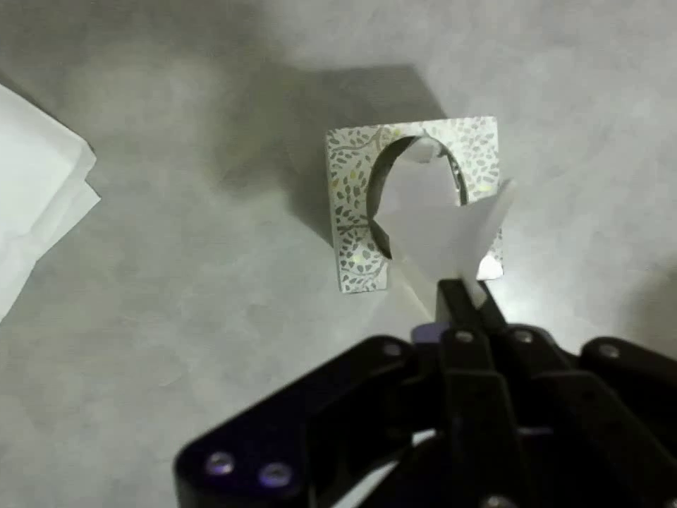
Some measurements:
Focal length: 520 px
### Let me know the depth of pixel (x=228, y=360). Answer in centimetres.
51.7 cm

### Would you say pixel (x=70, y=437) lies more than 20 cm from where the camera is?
Yes

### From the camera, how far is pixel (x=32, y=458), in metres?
0.548 m

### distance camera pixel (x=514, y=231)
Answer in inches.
18.7 in

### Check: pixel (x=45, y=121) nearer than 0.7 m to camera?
Yes

